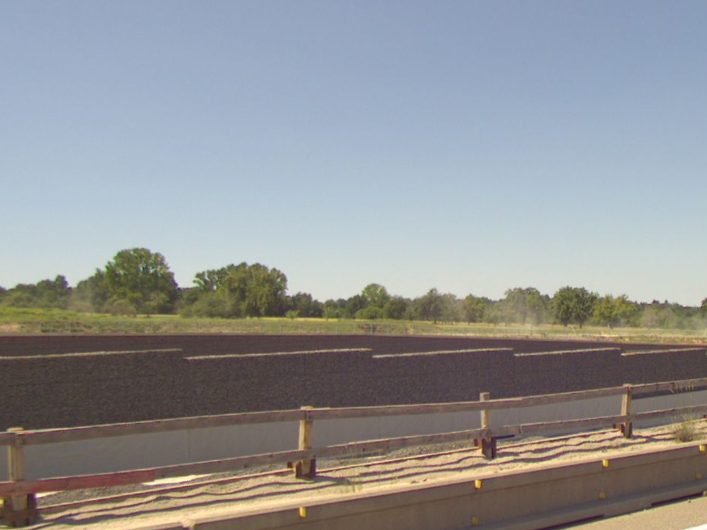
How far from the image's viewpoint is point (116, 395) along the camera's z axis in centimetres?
3515

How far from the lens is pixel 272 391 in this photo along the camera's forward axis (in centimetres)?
3878

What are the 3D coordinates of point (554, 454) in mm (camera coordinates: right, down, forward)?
(3476, 3131, 13362)

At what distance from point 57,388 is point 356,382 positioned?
1398 centimetres

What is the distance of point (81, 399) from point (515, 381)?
24.2 meters

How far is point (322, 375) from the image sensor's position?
40216 mm

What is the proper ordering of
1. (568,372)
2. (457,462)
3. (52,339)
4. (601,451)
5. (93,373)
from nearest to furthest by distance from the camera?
1. (457,462)
2. (601,451)
3. (93,373)
4. (568,372)
5. (52,339)

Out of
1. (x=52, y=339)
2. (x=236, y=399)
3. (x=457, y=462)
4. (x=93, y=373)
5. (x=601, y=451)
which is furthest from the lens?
(x=52, y=339)

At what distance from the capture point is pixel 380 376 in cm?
4203

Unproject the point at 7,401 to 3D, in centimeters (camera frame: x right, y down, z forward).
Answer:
(-1326, 521, 3309)

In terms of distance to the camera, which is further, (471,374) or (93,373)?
(471,374)

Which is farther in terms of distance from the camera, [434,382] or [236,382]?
[434,382]

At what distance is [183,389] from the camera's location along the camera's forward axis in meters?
36.6

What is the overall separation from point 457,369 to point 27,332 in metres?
48.0

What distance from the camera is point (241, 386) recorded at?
38.0m

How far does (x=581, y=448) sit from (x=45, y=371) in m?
25.9

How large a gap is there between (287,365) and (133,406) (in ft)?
24.1

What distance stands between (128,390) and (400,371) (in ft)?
45.8

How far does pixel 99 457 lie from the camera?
112ft

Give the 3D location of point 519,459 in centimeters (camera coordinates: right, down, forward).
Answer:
(275, 309, 1288)

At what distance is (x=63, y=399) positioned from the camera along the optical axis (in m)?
34.1

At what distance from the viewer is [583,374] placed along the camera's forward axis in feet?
164

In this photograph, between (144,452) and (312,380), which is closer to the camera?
(144,452)
